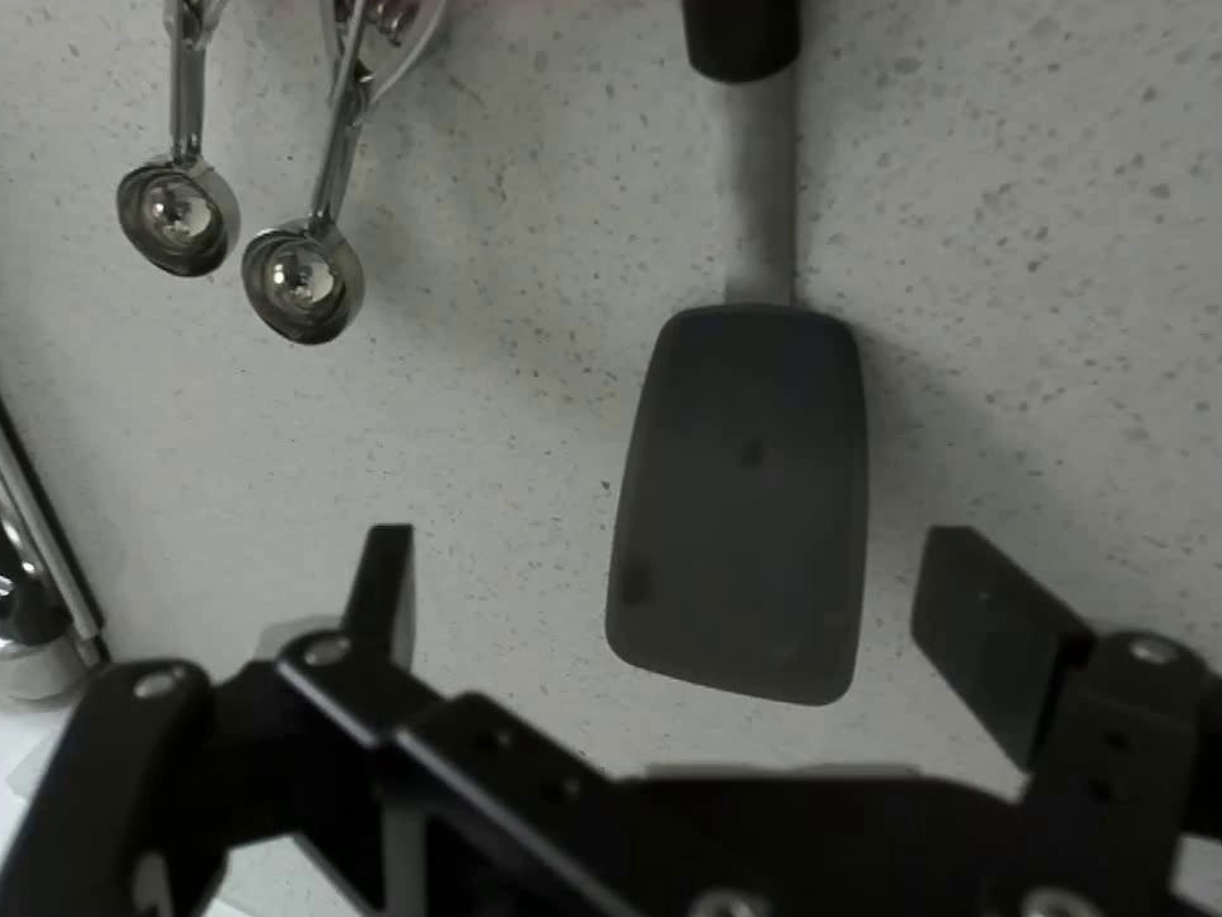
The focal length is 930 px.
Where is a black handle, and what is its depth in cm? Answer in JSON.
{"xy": [735, 59], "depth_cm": 23.0}
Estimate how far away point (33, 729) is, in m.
0.67
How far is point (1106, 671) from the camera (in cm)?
11.1
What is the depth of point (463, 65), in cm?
27.4
